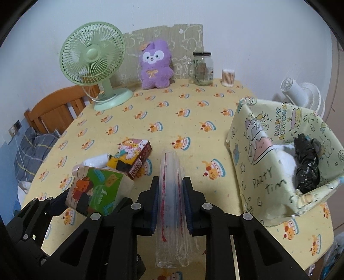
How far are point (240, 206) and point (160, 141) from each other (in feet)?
0.614

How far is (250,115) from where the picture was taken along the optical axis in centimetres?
13.0

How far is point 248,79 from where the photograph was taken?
533 mm

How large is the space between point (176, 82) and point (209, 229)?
0.580m

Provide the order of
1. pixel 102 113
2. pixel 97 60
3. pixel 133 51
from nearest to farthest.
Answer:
pixel 97 60 < pixel 102 113 < pixel 133 51

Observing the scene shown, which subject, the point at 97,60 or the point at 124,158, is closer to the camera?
the point at 124,158

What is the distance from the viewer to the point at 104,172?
12.3 cm

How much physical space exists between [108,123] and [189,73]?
0.436 m

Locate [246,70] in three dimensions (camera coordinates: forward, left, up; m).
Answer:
(0.502, -0.378, 0.385)

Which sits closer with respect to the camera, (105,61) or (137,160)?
(137,160)

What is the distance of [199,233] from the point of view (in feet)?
0.213

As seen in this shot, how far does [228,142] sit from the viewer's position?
212mm

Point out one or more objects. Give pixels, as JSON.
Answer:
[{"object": "clear plastic sleeve pack", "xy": [171, 193]}, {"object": "black bag", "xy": [306, 163]}]

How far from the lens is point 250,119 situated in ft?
0.422

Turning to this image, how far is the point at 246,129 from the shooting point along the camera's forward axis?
0.447ft

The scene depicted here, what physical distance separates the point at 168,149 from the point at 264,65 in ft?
2.237

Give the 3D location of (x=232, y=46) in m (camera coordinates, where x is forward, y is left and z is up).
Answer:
(0.428, -0.286, 0.470)

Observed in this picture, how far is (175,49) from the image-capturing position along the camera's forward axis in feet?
1.562
